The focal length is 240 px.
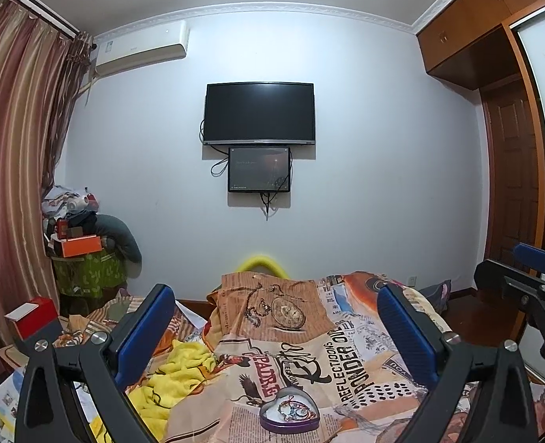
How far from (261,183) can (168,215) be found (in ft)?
2.26

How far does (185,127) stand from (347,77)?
1.23m

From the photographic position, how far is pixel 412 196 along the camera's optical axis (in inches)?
63.94

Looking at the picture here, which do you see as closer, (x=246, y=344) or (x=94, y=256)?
(x=246, y=344)

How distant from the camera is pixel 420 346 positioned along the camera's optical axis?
0.234ft

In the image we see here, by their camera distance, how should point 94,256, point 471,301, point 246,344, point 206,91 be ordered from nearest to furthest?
point 246,344 < point 94,256 < point 206,91 < point 471,301

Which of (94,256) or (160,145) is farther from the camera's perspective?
(160,145)

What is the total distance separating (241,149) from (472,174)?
2.02 meters

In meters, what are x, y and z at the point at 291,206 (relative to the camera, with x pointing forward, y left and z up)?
(1.613, -0.126, 0.101)

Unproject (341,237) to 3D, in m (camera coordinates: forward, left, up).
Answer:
(1.648, -0.479, -0.109)

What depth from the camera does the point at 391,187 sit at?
161.3 centimetres

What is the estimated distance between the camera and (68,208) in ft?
4.05

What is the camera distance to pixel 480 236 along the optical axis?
1679 mm

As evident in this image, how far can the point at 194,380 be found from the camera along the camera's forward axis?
46.2 centimetres

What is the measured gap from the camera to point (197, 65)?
1.47 meters

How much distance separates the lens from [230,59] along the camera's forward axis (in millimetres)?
1472

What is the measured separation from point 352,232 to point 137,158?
5.398ft
